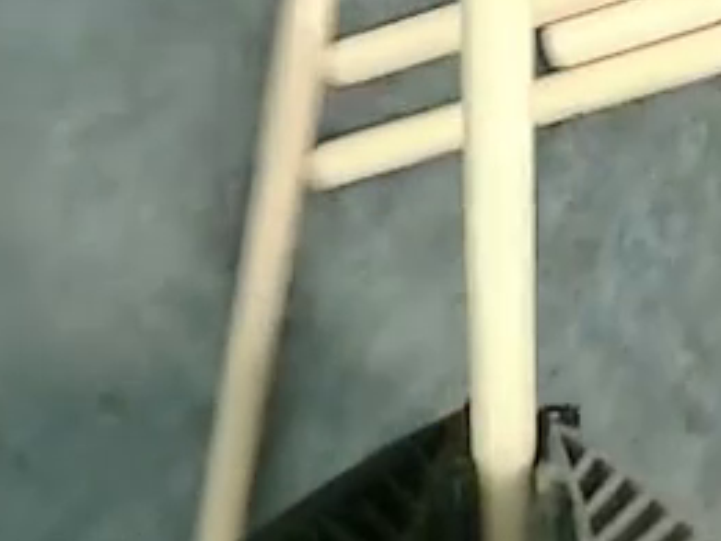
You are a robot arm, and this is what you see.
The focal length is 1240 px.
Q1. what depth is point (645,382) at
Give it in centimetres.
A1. 16.0 cm

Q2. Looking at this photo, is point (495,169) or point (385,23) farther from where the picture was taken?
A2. Point (385,23)

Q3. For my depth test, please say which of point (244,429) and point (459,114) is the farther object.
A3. Point (244,429)

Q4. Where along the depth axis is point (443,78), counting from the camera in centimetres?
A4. 15.1 cm

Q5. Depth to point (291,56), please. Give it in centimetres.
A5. 15.2 cm

